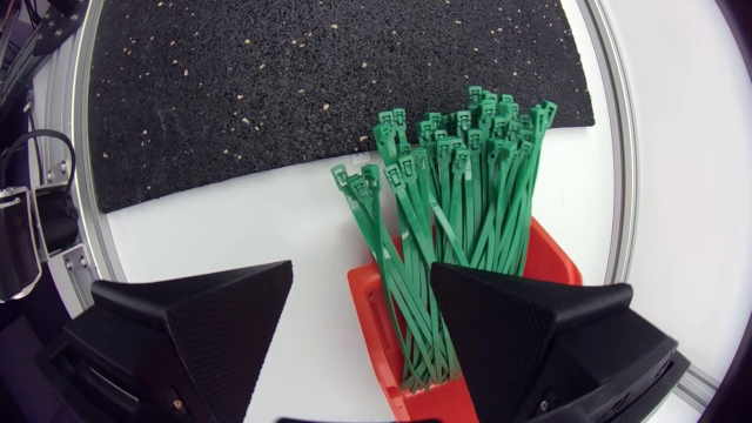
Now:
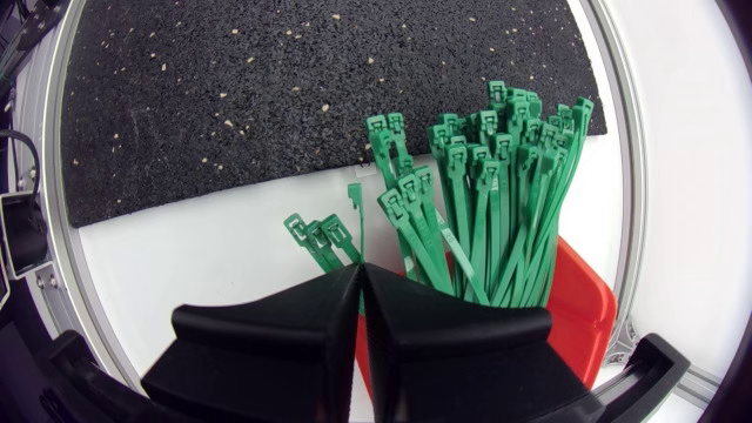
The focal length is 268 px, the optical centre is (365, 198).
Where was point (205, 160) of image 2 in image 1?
[226, 151]
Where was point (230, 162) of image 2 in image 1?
[248, 153]
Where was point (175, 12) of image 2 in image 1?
[192, 22]
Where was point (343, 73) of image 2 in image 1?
[341, 77]
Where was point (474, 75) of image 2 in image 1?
[457, 74]
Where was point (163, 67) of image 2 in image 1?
[186, 72]
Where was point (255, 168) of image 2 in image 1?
[268, 157]
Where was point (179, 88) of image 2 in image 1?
[201, 91]
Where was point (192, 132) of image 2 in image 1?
[214, 128]
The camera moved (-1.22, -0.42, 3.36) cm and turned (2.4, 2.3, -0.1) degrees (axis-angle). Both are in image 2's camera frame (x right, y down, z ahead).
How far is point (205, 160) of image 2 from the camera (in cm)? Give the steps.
Same point in image 1: (226, 151)
Lens distortion: too large to triangulate
Estimated depth ~ 15.2 cm
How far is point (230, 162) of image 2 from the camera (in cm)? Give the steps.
Same point in image 1: (248, 153)
Lens distortion: too large to triangulate
Estimated depth ~ 15.6 cm
